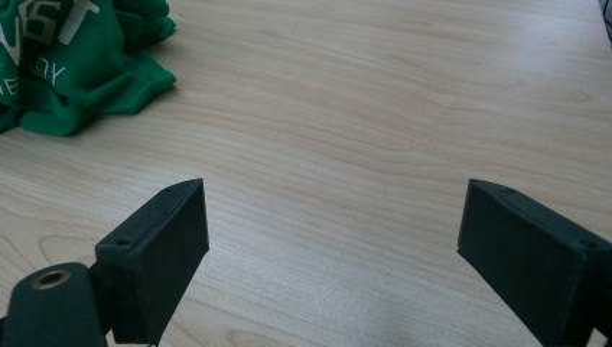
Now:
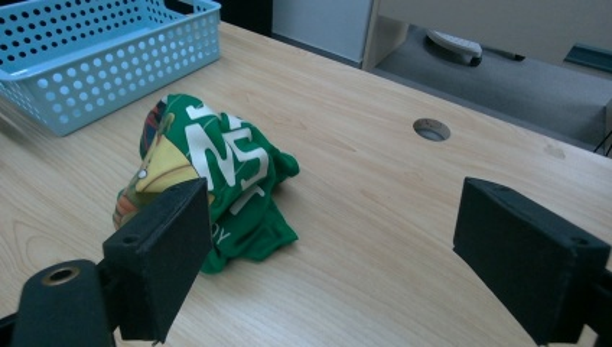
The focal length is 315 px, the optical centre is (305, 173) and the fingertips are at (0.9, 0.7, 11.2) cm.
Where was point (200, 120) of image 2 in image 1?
out of view
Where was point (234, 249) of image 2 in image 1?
[83, 93]
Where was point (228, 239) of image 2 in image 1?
[65, 74]
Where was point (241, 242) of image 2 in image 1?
[95, 86]
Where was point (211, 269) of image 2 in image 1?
[61, 125]
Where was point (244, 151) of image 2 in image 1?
out of view
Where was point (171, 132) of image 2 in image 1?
out of view
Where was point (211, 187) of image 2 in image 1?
out of view
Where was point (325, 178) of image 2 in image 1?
[216, 27]
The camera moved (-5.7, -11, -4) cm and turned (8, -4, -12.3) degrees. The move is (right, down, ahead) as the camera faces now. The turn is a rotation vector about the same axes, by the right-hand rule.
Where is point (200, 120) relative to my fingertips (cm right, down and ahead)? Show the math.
Match in image 1: out of view, so can't triangulate
Depth by eye ≈ 21.0 cm
Right of the camera = (x − centre x) × depth ÷ focal length = (200 − 305) × 21.0 ÷ 315 = -7.0 cm
Down from the camera = (y − centre y) × depth ÷ focal length = (120 − 173) × 21.0 ÷ 315 = -3.5 cm
From the fingertips = (right, down, depth) − fingertips = (-7.0, -3.5, 21.0) − (0.9, 0.7, 11.2) = (-7.9, -4.2, 9.8) cm
Between the fingers? no
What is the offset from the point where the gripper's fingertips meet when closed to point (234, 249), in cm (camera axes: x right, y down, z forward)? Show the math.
Match in image 1: (83, 93)
Lens distortion: small
Corrected for the turn = (83, 93) rotated by (-8, 4, 12.3) degrees = (137, 101)
Parallax in y = 101 − 249 = -148 px
Pixels from centre = 101 − 173 = -72 px
Depth = (focal length × move down − pixels from centre × move ahead) ÷ parallax = (315 × (-11) − (-72) × (-4)) ÷ (-148) = (-3465 − 288) ÷ (-148) = -3753 ÷ (-148) = 25.4 cm
Right of the camera = (x − centre x) × depth ÷ focal length = (234 − 305) × 25.4 ÷ 315 = -5.7 cm
Down from the camera = (y − centre y) × depth ÷ focal length = (249 − 173) × 25.4 ÷ 315 = 6.1 cm
From the fingertips = (right, down, depth) − fingertips = (-5.7, 6.1, 25.4) − (0.9, 0.7, 11.2) = (-6.6, 5.4, 14.2) cm
Between the fingers? no
